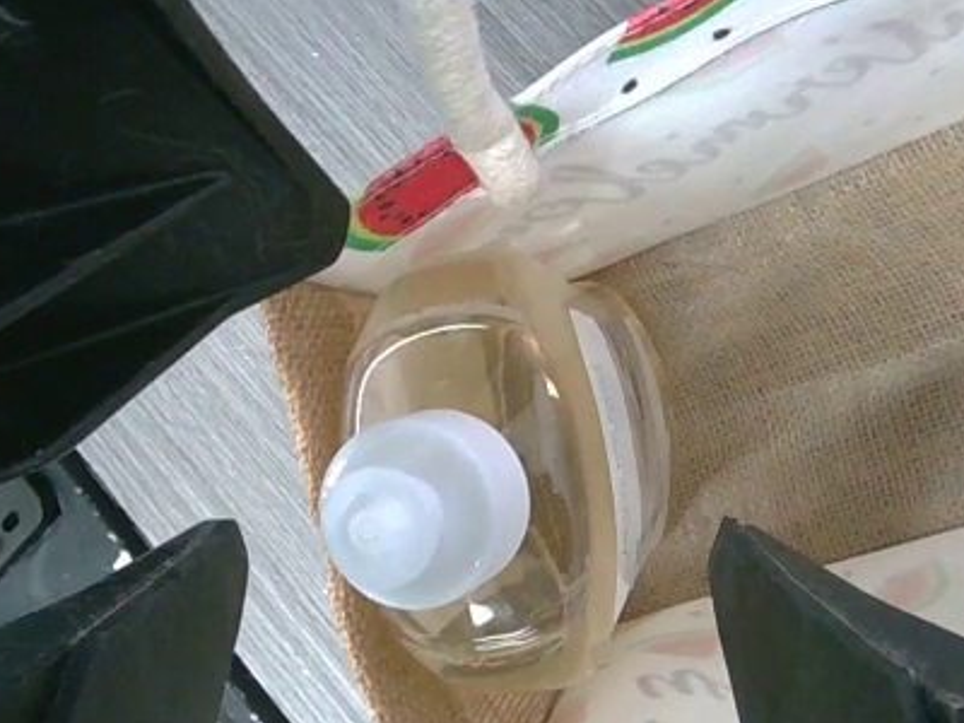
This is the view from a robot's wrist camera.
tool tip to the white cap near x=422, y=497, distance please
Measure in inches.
0.5

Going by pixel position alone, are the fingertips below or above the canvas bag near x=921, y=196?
below

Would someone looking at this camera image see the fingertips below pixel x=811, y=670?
no

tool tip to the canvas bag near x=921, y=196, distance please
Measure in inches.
8.1

